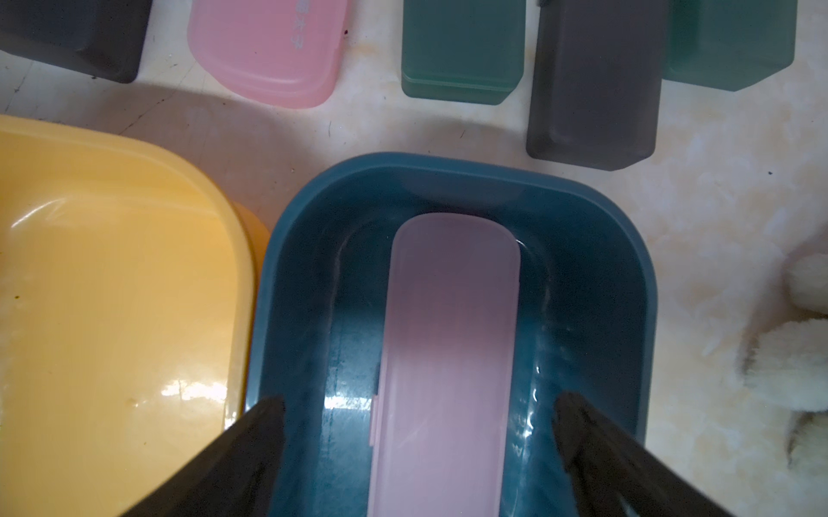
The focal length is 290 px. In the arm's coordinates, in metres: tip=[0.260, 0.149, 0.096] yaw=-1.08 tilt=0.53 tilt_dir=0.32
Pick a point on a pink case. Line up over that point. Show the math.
Pink case: pixel (441, 403)
Spot straight below the gripper: (412, 359)
Error right in the picture ≈ 0.017 m
Error up in the picture ≈ -0.024 m
Picture right, in the arm's axes = (cos(yaw), sin(yaw)) = (cos(-1.08), sin(-1.08)) = (0.471, -0.882)
Picture up, in the arm's axes = (-sin(yaw), cos(yaw)) = (0.882, 0.471)
Move = error right × picture right + error up × picture up = 0.017 × (0.471, -0.882) + (-0.024) × (0.882, 0.471) = (-0.013, -0.026) m
New position = tip + move = (0.260, 0.149) + (-0.013, -0.026) = (0.247, 0.123) m
Length of the move = √((-0.013)² + (-0.026)²) = 0.029 m
Lined up to begin with (within 0.02 m)? 0.029 ≥ 0.02, so no
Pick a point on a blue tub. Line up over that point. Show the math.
Blue tub: pixel (588, 277)
Spot straight below the gripper: (412, 359)
Error right in the picture ≈ 0.096 m
Error up in the picture ≈ 0.044 m
Picture right, in the arm's axes = (cos(yaw), sin(yaw)) = (cos(-1.08), sin(-1.08)) = (0.471, -0.882)
Picture up, in the arm's axes = (-sin(yaw), cos(yaw)) = (0.882, 0.471)
Move = error right × picture right + error up × picture up = 0.096 × (0.471, -0.882) + 0.044 × (0.882, 0.471) = (0.084, -0.064) m
New position = tip + move = (0.260, 0.149) + (0.084, -0.064) = (0.344, 0.085) m
Length of the move = √(0.084² + (-0.064)²) = 0.106 m
Lined up to begin with (within 0.02 m)? 0.106 ≥ 0.02, so no
